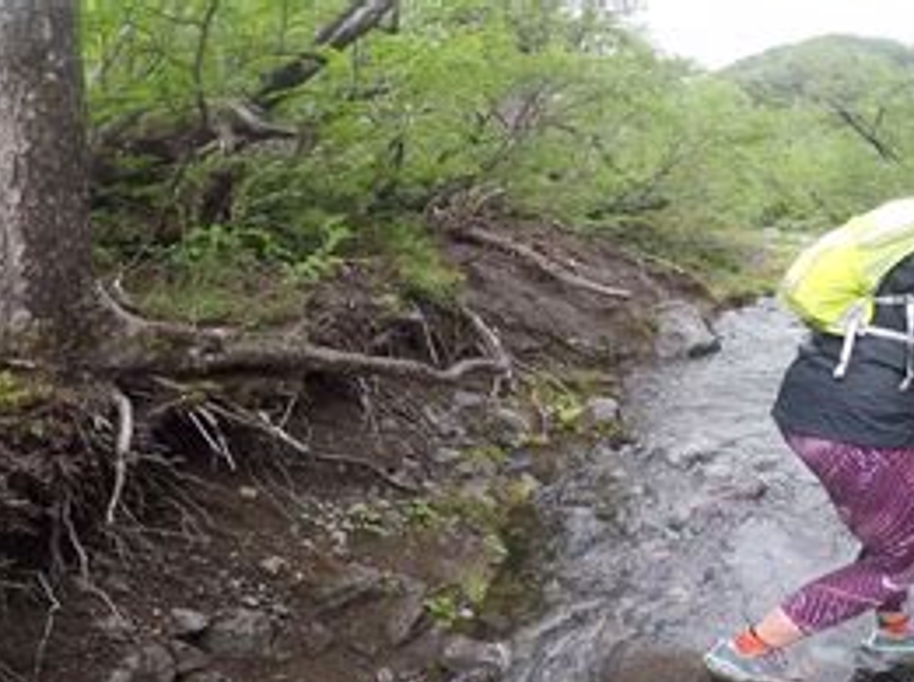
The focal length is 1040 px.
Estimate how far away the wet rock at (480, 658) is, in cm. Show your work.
Edge pixels: (439, 655), (511, 659)
Physical size ~ 32.7 cm
Size in pixels = sqrt((511 - 439)**2 + (659 - 655)**2) = 72 px
Distance from the camera = focal length * physical size / size in pixels = 1040 * 32.7 / 72 = 472.3 cm
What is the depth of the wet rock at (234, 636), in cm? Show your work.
Edge pixels: (205, 634), (274, 634)
Physical size ~ 29.8 cm
Size in pixels = 274 - 205 = 69 px
Distance from the camera = focal length * physical size / size in pixels = 1040 * 29.8 / 69 = 449.2 cm
